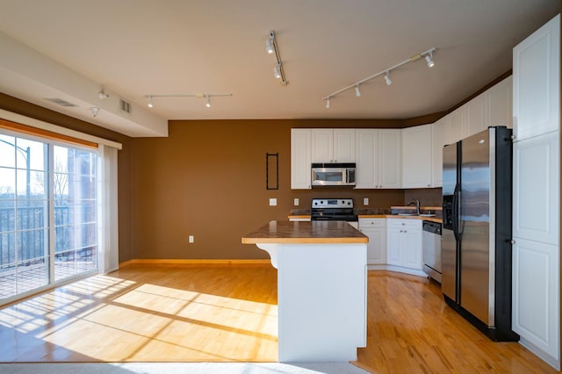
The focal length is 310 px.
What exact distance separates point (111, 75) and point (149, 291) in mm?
2512

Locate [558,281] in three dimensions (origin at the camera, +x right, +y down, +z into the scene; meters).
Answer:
(1.79, 0.61, 1.98)

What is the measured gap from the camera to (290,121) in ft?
17.3

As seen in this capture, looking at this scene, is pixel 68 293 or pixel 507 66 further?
pixel 68 293

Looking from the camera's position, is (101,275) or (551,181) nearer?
(551,181)

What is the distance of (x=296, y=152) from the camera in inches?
199

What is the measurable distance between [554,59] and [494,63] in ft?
3.63

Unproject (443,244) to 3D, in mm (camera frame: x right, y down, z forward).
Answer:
(1740, 618, 3305)

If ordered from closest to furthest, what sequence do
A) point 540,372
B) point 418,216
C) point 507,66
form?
1. point 540,372
2. point 507,66
3. point 418,216

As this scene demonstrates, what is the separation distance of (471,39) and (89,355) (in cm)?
384

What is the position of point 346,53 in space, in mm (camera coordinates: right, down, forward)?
(594, -1216, 2795)

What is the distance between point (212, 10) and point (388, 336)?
2.81m

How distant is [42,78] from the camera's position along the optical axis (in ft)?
9.20

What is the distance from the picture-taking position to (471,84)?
3562mm

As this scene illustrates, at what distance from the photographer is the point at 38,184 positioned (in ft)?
12.0

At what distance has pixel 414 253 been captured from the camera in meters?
4.44

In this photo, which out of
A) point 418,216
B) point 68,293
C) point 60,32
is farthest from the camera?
point 418,216

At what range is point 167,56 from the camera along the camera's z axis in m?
2.87

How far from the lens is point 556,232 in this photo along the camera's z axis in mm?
2006

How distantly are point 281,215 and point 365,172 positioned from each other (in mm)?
1575

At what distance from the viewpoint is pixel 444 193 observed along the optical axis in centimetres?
325

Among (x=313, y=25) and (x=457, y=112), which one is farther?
(x=457, y=112)

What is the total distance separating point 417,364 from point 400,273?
263 cm
